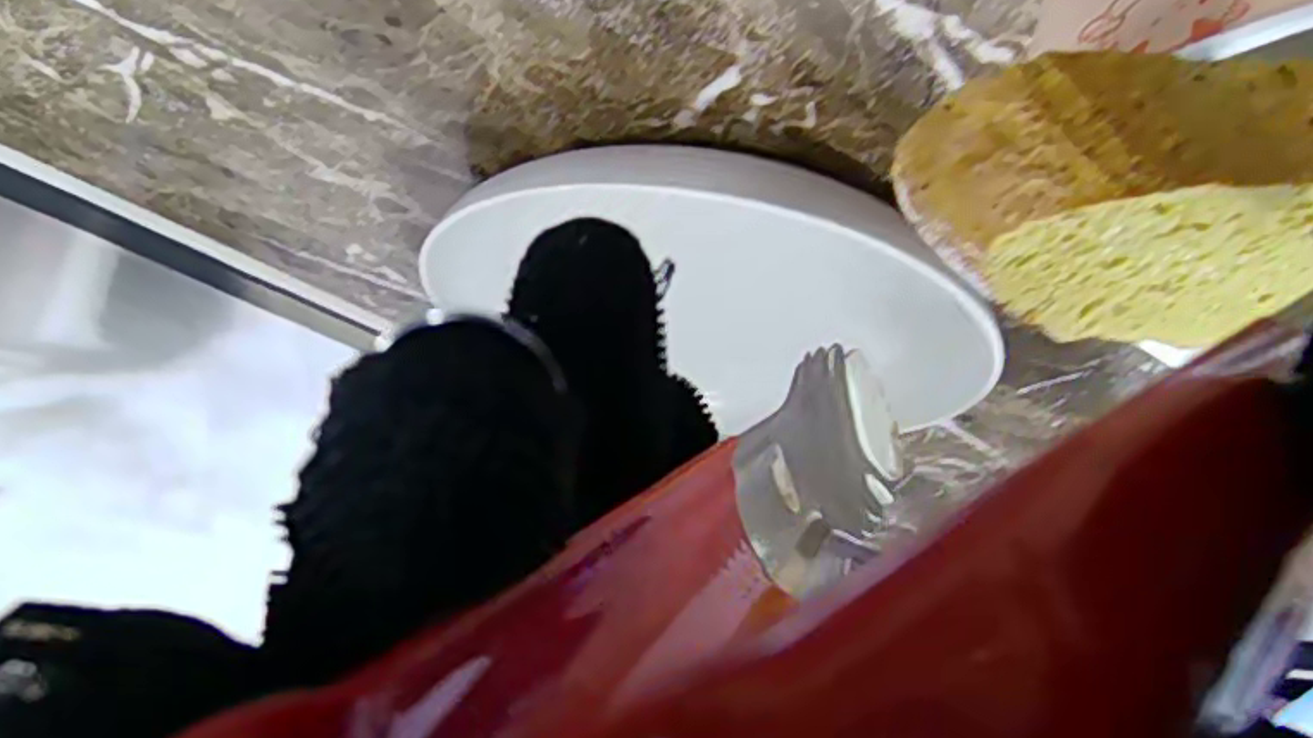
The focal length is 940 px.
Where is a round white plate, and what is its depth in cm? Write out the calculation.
Location: (807, 269)
Edge pixels: (492, 179), (982, 396)
Size in the image = sqrt((982 - 492)**2 + (396 - 179)**2) = 536 px
Physical size ~ 22.7 cm
Distance = focal length * physical size / size in the image = 940 * 22.7 / 536 = 39.8 cm
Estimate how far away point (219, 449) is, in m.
0.67
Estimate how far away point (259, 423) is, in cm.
68.5
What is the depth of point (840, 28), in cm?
26.9
